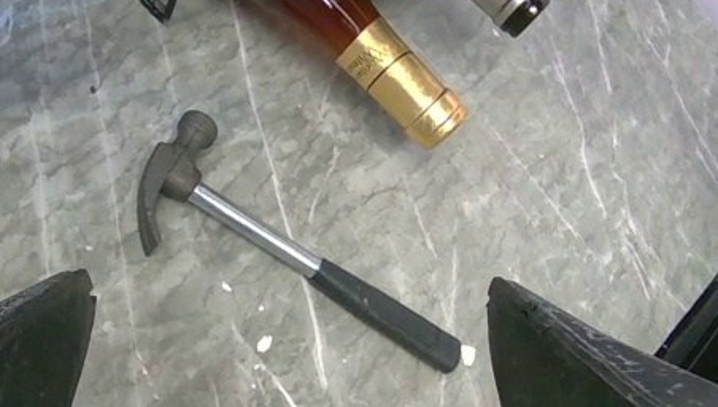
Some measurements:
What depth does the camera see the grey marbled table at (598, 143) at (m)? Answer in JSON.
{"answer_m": 0.458}
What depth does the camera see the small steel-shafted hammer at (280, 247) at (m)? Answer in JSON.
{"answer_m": 0.299}
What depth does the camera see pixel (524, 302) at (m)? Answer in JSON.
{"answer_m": 0.129}
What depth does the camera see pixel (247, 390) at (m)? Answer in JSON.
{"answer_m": 0.276}
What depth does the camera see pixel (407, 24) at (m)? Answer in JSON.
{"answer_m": 0.412}
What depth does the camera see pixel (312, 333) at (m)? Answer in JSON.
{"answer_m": 0.301}
